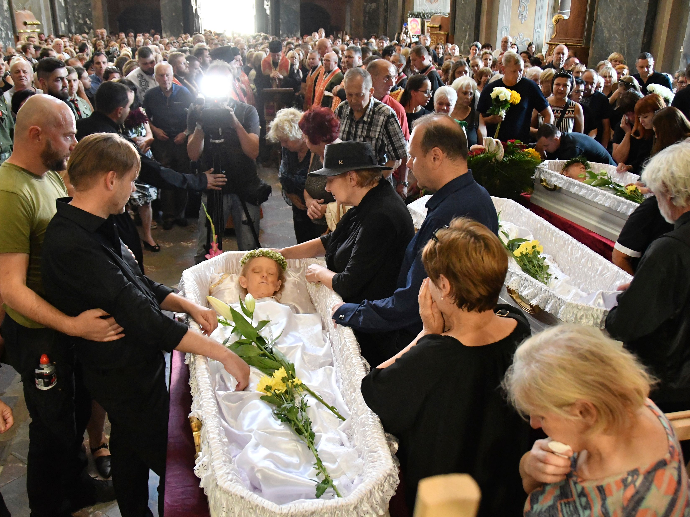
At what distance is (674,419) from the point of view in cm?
194

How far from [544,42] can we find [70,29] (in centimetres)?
1874

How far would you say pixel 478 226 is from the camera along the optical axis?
5.97ft

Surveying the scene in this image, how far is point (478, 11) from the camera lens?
1738cm

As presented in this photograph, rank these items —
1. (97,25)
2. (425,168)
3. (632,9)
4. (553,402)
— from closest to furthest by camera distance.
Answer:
(553,402), (425,168), (632,9), (97,25)

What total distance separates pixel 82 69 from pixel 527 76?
6.44 meters

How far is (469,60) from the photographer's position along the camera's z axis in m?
12.1

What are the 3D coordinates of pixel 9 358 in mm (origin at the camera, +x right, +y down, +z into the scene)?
(-1532, 458, 2566)

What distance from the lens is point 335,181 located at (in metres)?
2.83

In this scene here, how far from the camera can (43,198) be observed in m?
2.47

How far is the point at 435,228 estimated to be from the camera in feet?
8.12

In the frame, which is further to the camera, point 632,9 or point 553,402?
point 632,9

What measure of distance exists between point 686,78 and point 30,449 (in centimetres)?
790

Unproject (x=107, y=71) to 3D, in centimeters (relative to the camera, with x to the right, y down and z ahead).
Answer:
(-332, -262, 789)

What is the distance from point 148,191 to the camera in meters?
5.89

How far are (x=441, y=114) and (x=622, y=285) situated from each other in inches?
53.7

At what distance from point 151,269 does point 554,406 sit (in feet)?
16.6

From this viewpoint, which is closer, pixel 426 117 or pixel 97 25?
pixel 426 117

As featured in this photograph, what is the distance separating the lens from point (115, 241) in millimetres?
2291

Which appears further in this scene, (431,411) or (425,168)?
(425,168)

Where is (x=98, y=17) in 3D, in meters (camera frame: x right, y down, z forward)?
(-10.70, -10.46, 24.49)

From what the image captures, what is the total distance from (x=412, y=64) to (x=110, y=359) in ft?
25.1

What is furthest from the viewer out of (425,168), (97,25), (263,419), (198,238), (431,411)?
(97,25)
